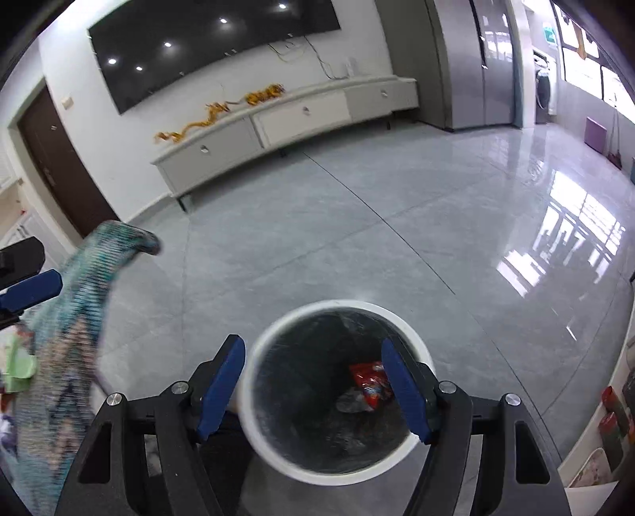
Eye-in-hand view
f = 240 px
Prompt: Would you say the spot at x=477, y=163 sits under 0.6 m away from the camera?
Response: no

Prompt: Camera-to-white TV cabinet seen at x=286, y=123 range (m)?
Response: 1.247 m

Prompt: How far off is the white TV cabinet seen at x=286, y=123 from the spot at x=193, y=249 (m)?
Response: 0.904 m

